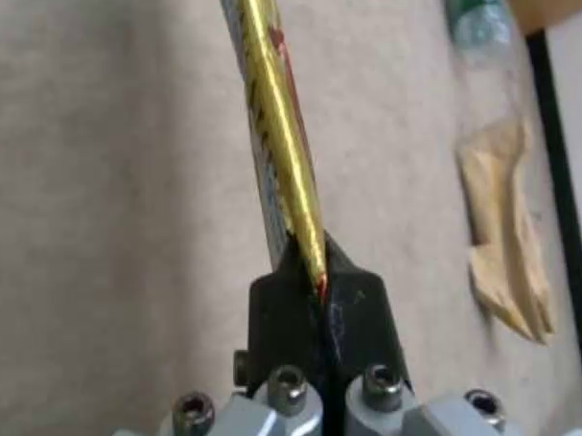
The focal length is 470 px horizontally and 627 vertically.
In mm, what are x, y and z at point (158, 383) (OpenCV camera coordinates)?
(-46, 43, 156)

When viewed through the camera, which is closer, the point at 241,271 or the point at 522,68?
the point at 241,271

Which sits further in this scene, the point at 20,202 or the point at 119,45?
the point at 119,45

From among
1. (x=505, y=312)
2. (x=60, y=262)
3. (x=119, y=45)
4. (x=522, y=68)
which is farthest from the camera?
(x=522, y=68)

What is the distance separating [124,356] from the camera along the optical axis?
147mm

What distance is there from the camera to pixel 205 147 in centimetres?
19.9

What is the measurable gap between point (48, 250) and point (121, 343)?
32mm

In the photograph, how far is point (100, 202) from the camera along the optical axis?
0.151 m

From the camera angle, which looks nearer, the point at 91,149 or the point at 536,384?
the point at 91,149

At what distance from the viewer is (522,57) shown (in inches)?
45.11

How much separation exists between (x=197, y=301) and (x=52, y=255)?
0.193ft

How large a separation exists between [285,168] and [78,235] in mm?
68

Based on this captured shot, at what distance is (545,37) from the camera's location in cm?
128.1

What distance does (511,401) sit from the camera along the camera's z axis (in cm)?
54.9

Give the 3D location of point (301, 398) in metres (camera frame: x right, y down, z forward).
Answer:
(0.002, 0.027, 0.090)

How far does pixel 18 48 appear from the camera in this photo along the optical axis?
0.451 feet

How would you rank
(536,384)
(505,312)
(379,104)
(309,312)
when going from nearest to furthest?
(309,312) < (379,104) < (505,312) < (536,384)

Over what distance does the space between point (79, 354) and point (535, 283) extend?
1.570 ft

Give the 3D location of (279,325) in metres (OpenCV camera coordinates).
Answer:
(-0.003, 0.019, 0.110)

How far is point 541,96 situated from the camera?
127.3 centimetres

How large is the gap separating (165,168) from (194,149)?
0.061 feet

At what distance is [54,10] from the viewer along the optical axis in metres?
0.150

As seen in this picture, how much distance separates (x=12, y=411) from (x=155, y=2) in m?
0.128
